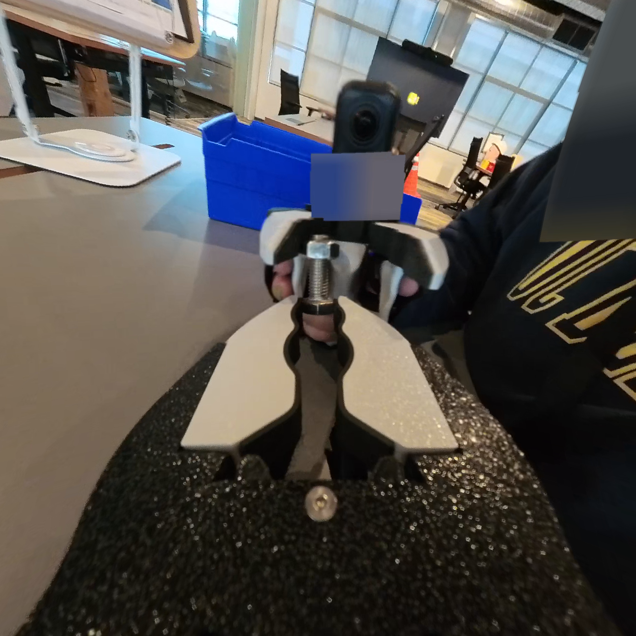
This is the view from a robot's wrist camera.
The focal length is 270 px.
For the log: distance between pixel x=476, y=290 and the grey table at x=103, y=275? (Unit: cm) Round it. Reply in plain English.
Straight line: 39 cm.
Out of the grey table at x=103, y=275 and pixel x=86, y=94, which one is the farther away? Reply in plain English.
Pixel x=86, y=94 sits farther back.
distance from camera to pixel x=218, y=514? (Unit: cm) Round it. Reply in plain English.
5 cm, roughly.
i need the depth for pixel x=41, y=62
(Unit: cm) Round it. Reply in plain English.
Estimated at 191 cm.
